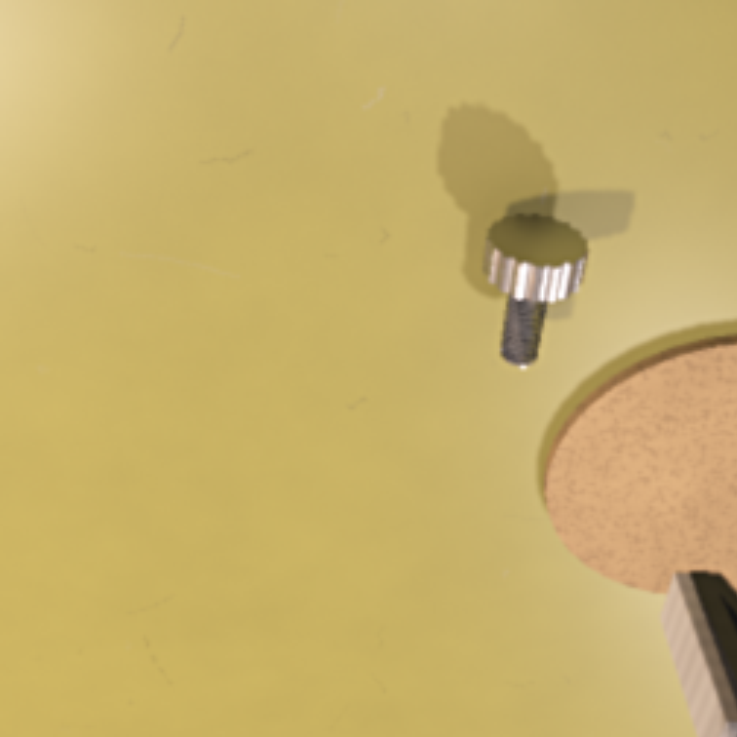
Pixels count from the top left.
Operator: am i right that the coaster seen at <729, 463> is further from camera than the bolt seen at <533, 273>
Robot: yep
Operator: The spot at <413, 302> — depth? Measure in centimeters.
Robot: 24.6 centimeters
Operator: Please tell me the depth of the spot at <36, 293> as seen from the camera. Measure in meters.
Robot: 0.243 meters
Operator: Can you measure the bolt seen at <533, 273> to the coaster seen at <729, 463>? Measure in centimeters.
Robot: 10.6 centimeters
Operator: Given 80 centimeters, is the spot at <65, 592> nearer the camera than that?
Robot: yep
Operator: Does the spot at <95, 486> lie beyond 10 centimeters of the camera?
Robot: yep
